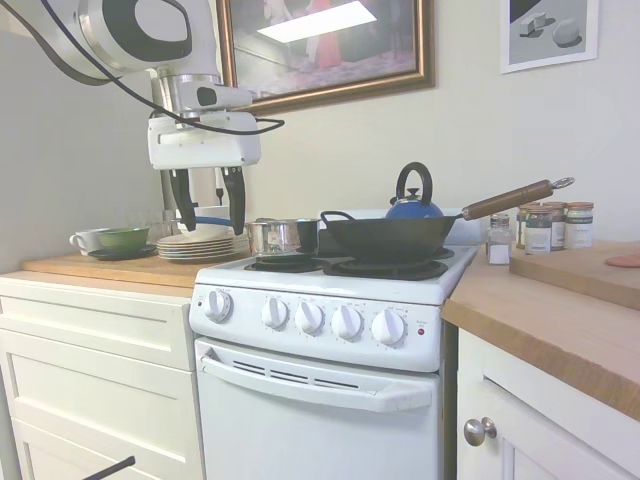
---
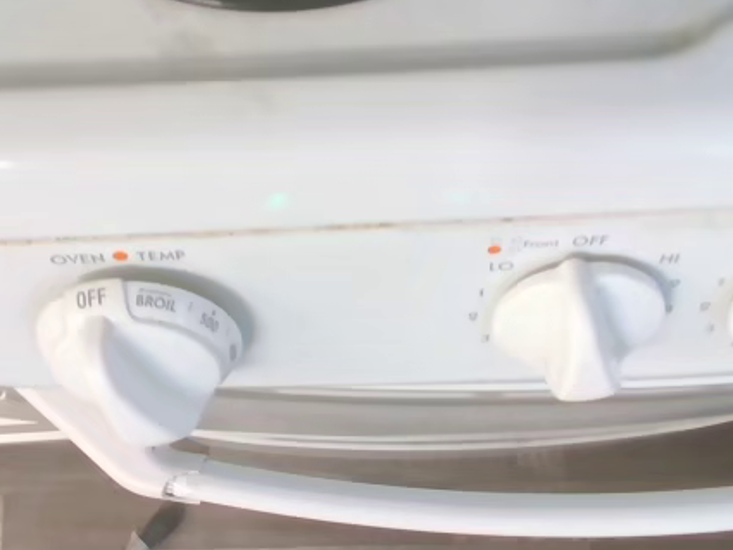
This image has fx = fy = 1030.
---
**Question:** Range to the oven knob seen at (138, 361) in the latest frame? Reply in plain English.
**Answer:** Depth: 0.292 meters.

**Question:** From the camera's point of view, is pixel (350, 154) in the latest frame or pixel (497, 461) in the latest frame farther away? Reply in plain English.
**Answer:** Pixel (497, 461) in the latest frame is the farther one.

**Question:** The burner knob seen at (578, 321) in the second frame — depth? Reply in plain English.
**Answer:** Somewhere near 0.290 meters.

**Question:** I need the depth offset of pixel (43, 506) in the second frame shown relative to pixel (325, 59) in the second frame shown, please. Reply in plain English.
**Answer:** 0.916 meters farther.

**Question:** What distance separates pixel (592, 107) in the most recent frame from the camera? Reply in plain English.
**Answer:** It's roughly 0.263 meters from the lens.

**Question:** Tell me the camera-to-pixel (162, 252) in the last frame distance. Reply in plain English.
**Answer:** Roughly 0.287 meters.

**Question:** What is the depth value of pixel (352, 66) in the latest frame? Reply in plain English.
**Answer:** It's about 0.276 meters away.

